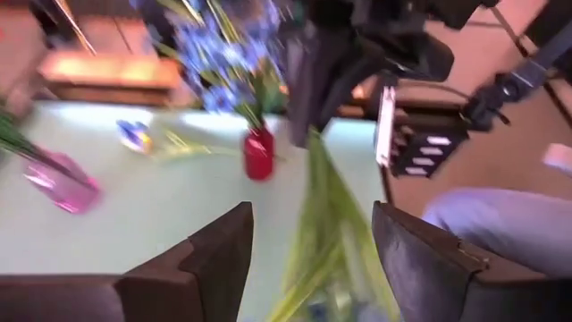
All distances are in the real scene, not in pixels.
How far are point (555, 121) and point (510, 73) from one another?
188.0 centimetres

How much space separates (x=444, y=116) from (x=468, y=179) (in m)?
1.094

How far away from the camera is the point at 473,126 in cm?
65.2

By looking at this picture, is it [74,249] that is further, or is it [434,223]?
[434,223]

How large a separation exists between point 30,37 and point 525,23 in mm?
4103

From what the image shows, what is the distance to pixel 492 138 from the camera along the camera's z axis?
174.2 centimetres

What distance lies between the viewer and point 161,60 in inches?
28.69

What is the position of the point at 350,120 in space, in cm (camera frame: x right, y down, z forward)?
(13.2, -9.2, 61.6)

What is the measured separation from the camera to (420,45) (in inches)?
7.63

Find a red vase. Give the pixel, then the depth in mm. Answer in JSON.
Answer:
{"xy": [258, 154], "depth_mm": 480}

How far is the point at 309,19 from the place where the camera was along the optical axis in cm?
15.2

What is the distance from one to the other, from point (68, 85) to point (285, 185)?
53.9cm

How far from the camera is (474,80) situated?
2134mm

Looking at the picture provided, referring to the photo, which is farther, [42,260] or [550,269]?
[550,269]

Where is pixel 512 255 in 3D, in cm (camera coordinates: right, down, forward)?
(55.3, 22.6, 70.6)

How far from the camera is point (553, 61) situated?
496 millimetres

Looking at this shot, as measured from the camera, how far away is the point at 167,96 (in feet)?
2.082

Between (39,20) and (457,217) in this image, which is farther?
(39,20)
